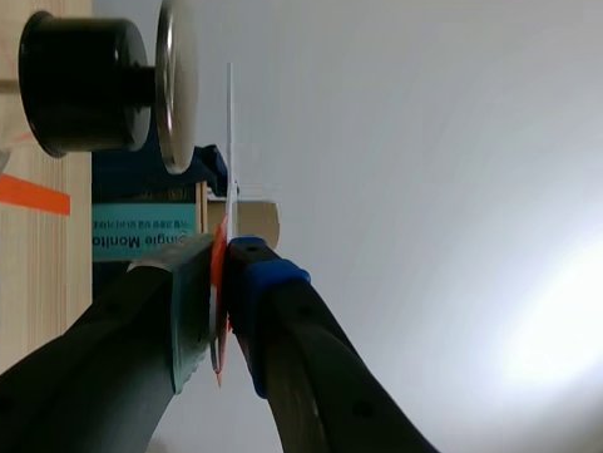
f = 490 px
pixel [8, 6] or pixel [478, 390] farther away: pixel [478, 390]
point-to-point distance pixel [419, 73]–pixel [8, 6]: 79 centimetres
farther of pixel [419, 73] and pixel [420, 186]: pixel [420, 186]
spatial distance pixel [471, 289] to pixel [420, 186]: 41 centimetres
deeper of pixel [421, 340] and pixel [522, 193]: pixel [421, 340]
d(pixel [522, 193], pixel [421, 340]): 59 centimetres
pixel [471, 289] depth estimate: 139 centimetres
